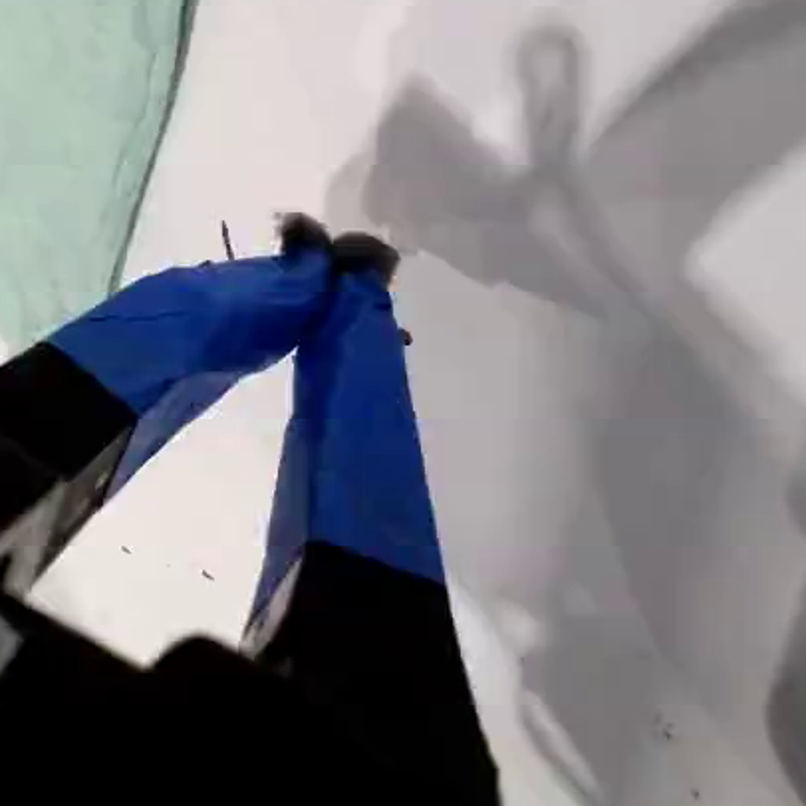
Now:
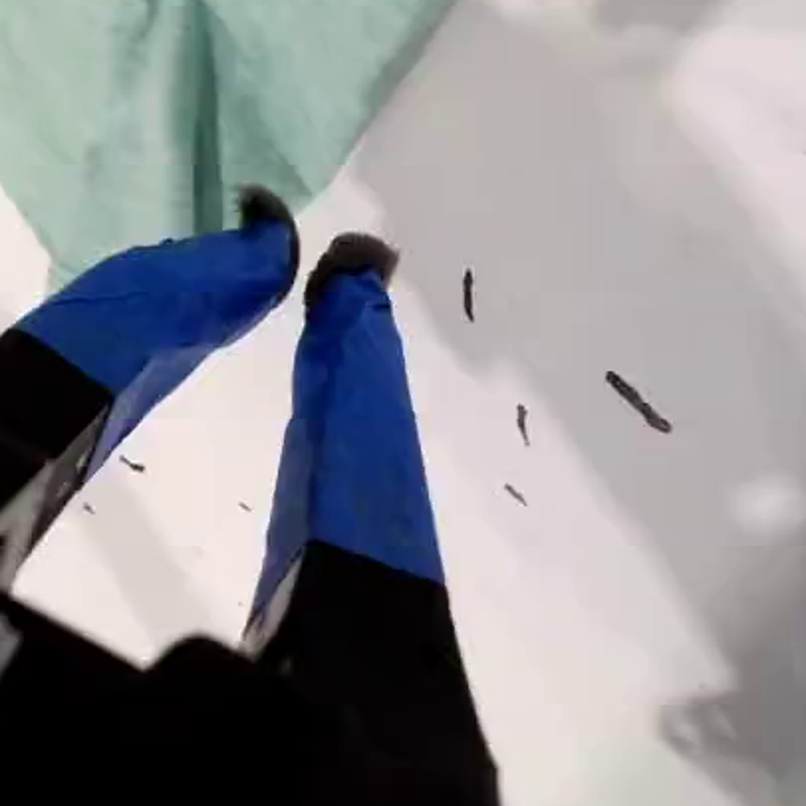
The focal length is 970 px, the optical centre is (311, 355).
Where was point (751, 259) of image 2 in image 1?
[411, 124]
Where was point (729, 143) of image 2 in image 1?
[360, 11]
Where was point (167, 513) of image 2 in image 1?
[65, 575]
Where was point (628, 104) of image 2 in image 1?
[278, 4]
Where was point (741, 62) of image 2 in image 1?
out of view
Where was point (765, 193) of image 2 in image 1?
[401, 50]
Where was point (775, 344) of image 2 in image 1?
[455, 209]
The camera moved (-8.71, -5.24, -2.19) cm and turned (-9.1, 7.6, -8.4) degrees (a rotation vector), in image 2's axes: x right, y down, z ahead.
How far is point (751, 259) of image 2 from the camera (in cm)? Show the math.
Same point in image 1: (411, 124)
Lens distortion: small
Corrected for the turn = (411, 124) rotated by (9.1, -7.6, 8.4) degrees = (330, -35)
Disparity in x = 330 − 751 = -421 px
Pixels from centre = 330 − 311 = 19 px
Depth = (focal length × move right − pixels from centre × move ahead) ÷ disparity = (970 × (-8.71) − 19 × (-2.19)) ÷ (-421) = (-8448.7 − (-41.61)) ÷ (-421) = -8407.09 ÷ (-421) = 20.0 cm
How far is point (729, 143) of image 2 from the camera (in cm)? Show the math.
Same point in image 1: (360, 11)
Lens distortion: small
Corrected for the turn = (360, 11) rotated by (9.1, -7.6, 8.4) degrees = (295, -171)
Disparity in x = 295 − 729 = -434 px
Pixels from centre = 295 − 311 = -16 px
Depth = (focal length × move right − pixels from centre × move ahead) ÷ disparity = (970 × (-8.71) − (-16) × (-2.19)) ÷ (-434) = (-8448.7 − 35.04) ÷ (-434) = -8483.74 ÷ (-434) = 19.5 cm
